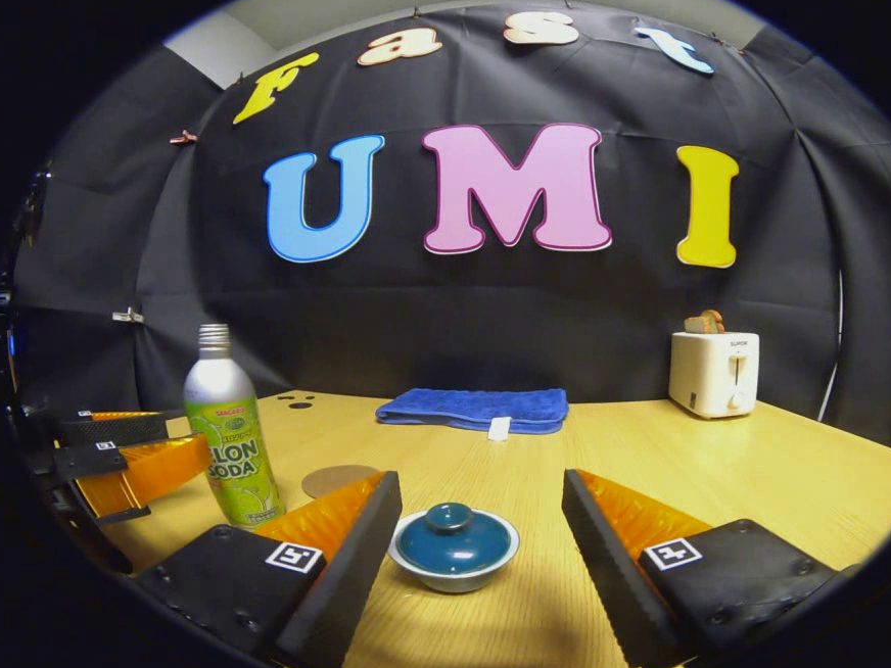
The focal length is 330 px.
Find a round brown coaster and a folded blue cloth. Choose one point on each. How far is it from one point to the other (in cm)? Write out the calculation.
Round brown coaster: pixel (336, 479), depth ~ 31.8 cm
Folded blue cloth: pixel (475, 409), depth ~ 61.0 cm
Gap in the image plane ~ 15.9 cm
Depth gap = 61.0 - 31.8 = 29.2 cm
Distance = sqrt(gap in the image plane**2 + depth gap**2) = sqrt(15.9**2 + 29.2**2) = 33.2 cm
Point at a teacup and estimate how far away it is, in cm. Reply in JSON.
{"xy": [454, 546], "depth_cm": 13.7}
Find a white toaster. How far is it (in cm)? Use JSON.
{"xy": [714, 372], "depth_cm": 45.0}
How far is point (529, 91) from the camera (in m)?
0.522
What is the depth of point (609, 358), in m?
0.661
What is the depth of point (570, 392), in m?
0.694
